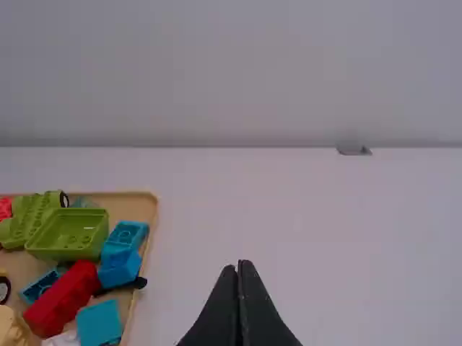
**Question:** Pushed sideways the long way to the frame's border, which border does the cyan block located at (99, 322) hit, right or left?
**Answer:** right

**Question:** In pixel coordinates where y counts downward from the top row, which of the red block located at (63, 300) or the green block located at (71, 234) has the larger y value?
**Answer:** the red block

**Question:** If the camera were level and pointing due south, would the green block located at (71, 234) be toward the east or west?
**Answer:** east

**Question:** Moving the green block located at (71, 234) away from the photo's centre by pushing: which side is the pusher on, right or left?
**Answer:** right

